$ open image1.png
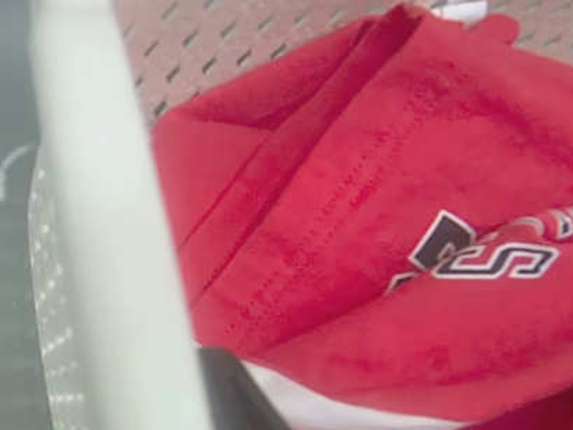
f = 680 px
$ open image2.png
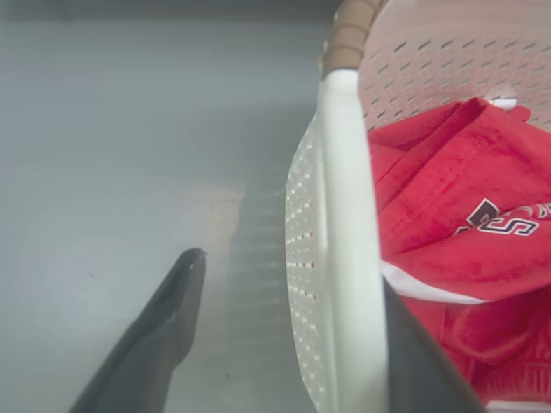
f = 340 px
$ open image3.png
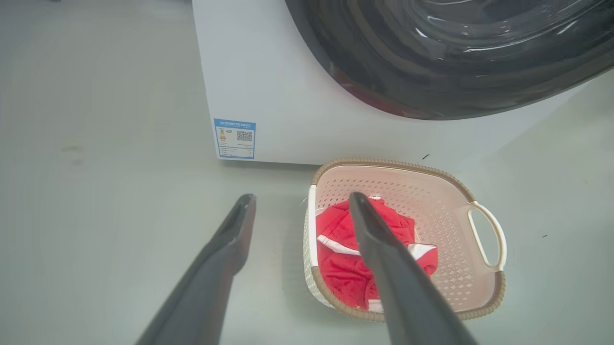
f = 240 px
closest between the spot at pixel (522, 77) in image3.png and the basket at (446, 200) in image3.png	the spot at pixel (522, 77) in image3.png
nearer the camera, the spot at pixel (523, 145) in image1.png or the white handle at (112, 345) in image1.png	the white handle at (112, 345) in image1.png
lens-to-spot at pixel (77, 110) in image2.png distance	258 millimeters
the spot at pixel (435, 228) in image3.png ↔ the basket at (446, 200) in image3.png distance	65 millimeters
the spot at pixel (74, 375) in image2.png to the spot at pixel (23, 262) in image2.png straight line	85 millimeters
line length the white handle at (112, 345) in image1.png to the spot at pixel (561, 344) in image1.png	153 millimeters
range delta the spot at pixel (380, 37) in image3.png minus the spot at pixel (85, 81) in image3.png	-307 millimeters
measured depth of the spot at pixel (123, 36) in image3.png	681 millimeters
